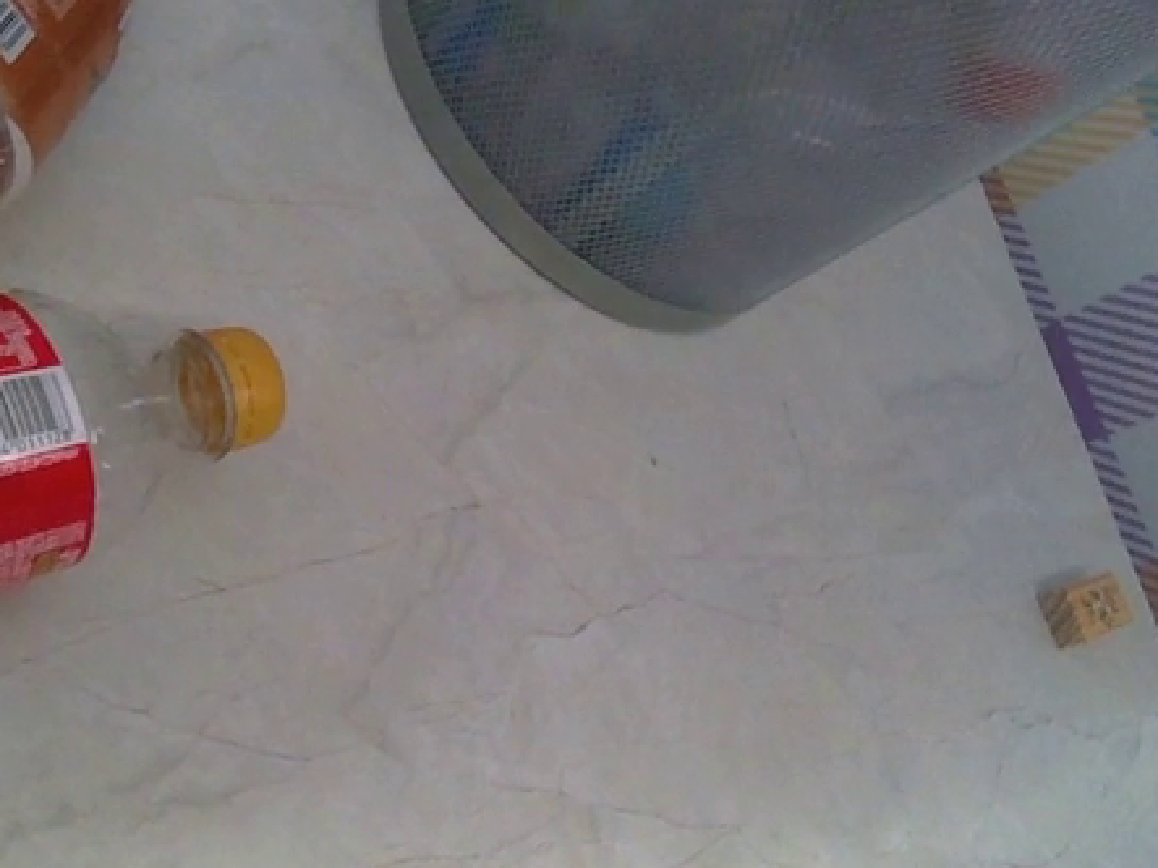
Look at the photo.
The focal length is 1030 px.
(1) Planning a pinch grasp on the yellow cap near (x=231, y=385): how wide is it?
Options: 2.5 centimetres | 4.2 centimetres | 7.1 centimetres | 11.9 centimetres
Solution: 2.5 centimetres
